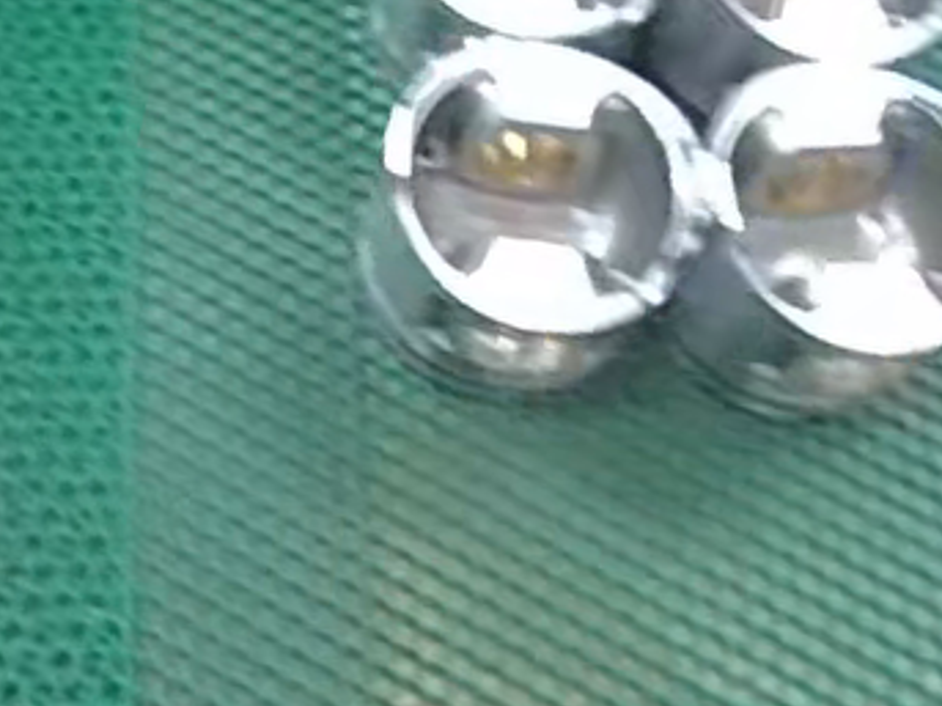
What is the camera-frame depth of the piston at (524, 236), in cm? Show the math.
Opposite edges: (364, 214), (735, 214)
Real span across the line of sight ≈ 14.2 cm
Span in pixels = 735 - 364 = 371 px
Focal length ≈ 1690 px
Depth = focal length * real span / span in pixels = 1690 * 14.2 / 371 = 64.7 cm
